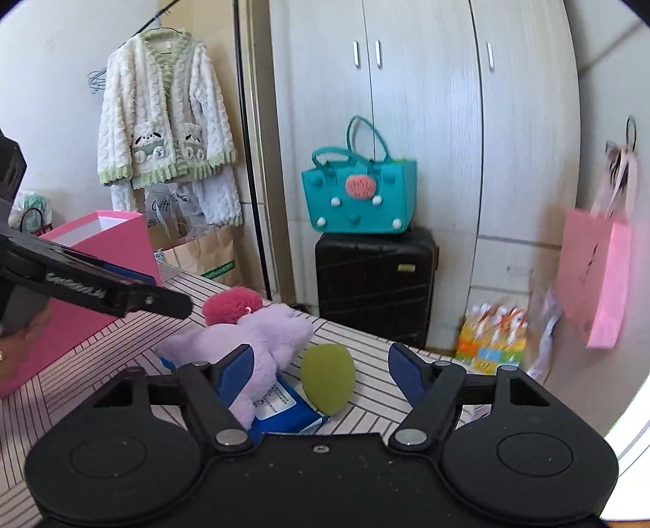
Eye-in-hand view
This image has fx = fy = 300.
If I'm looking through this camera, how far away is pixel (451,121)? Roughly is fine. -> 76 cm.
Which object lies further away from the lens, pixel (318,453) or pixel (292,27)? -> Pixel (292,27).
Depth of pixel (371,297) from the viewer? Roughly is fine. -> 89 cm.
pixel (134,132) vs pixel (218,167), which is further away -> Pixel (218,167).
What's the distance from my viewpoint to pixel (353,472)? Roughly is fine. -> 5 cm.
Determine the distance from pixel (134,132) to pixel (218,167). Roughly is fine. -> 41 cm.
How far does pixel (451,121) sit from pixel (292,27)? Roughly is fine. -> 65 cm.
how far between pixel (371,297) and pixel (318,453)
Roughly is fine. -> 85 cm.
